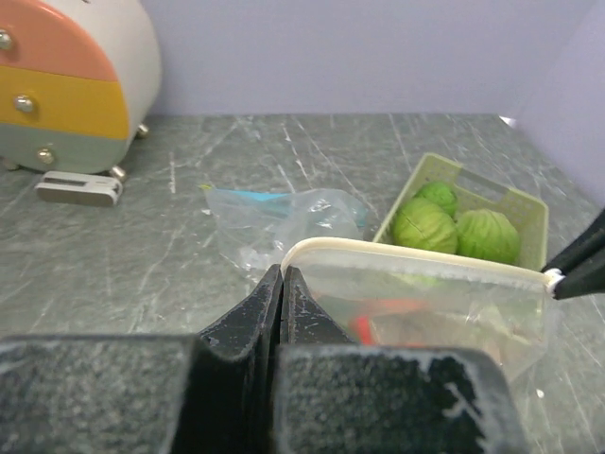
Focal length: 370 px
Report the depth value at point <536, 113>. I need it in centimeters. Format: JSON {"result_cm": 92.9}
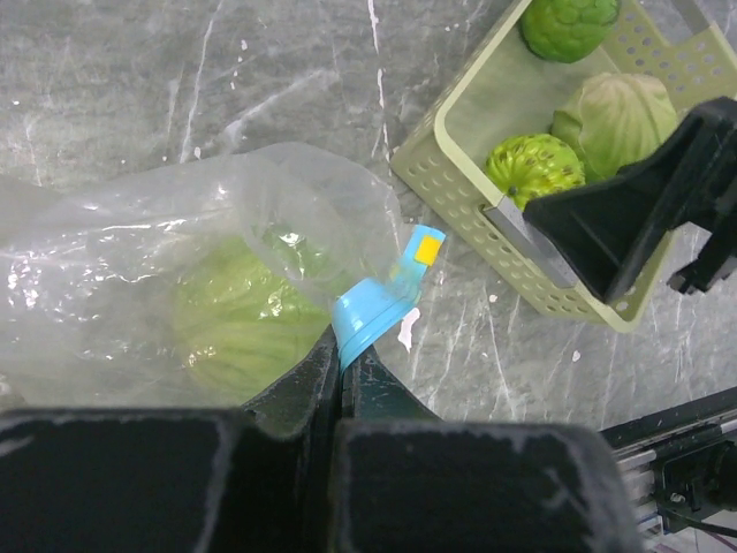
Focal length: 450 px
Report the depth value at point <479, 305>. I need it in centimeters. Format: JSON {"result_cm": 36.5}
